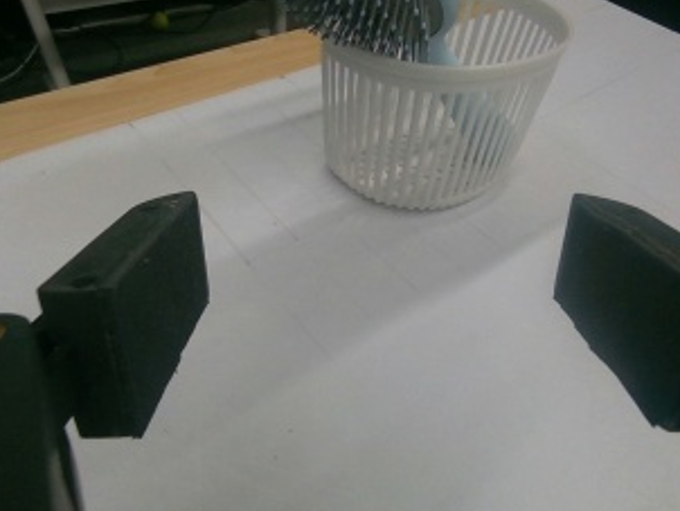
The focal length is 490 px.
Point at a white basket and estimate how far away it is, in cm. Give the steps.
Position in the image: (426, 122)
Opposite edges: (327, 151), (562, 52)
Span in pixels = √((562 − 327)² + (151 − 52)²) = 255 px
Physical span ≈ 13.3 cm
Distance from the camera = focal length × physical span ÷ span in pixels = 490 × 13.3 ÷ 255 = 25.6 cm
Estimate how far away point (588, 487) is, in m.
0.191
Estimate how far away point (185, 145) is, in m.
0.315
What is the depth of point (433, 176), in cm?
26.6
